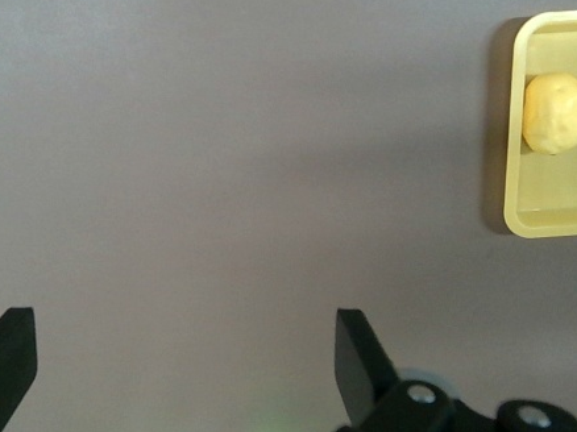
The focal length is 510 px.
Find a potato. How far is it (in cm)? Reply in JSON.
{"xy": [555, 113], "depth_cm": 56.0}
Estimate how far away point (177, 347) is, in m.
0.660
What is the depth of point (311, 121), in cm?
59.8
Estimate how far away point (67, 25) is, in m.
0.576
